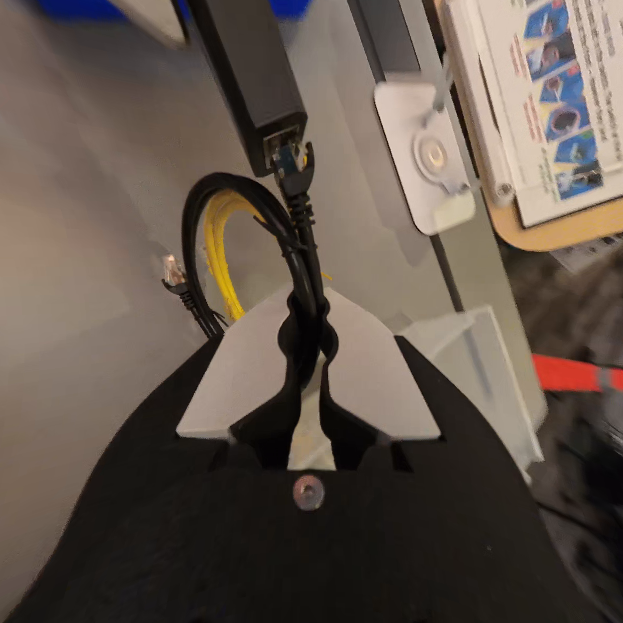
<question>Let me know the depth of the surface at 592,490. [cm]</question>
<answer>approx. 208 centimeters</answer>
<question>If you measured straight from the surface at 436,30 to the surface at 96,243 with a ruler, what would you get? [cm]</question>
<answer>approx. 257 centimeters</answer>
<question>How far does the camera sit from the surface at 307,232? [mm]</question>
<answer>approx. 97 millimeters</answer>
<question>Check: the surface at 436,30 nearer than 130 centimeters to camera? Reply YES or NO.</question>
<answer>NO</answer>
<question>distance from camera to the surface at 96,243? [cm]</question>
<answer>approx. 21 centimeters</answer>
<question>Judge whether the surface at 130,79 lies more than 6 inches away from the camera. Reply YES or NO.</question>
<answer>YES</answer>
